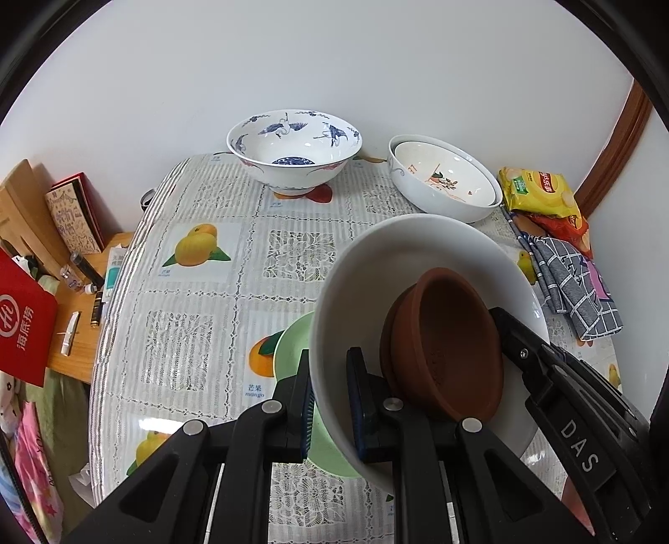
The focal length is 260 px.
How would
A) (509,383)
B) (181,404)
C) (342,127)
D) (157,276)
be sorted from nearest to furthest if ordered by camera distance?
(509,383) → (181,404) → (157,276) → (342,127)

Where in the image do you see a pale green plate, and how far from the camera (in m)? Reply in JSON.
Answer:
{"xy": [292, 347], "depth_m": 0.211}

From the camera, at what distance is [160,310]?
0.758 ft

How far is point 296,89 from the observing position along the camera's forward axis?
307 mm

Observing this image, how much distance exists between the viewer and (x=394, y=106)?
33.6 centimetres

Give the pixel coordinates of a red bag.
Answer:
(25,322)

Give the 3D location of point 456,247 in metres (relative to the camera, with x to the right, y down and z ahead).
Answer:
(0.065, -0.022, 0.120)

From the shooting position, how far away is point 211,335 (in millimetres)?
228

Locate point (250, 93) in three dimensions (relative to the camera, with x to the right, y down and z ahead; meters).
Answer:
(-0.127, -0.313, 0.303)

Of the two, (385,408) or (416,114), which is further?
(416,114)

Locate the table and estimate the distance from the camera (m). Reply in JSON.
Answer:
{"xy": [200, 318], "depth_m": 0.235}

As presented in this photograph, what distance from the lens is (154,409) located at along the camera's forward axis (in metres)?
0.182

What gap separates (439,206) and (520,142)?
327mm

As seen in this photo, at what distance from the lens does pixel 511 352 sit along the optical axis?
0.334 feet

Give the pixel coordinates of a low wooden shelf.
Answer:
[79, 318]

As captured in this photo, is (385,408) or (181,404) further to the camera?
(181,404)

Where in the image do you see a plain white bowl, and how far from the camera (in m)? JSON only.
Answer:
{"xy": [401, 268], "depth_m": 0.121}

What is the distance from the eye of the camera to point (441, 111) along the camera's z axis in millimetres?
336

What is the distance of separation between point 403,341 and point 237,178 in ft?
1.196

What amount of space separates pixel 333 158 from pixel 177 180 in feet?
0.830

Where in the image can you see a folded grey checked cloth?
(573,288)

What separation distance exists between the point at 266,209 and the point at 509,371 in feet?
1.027

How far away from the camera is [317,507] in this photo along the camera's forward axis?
16.1 cm
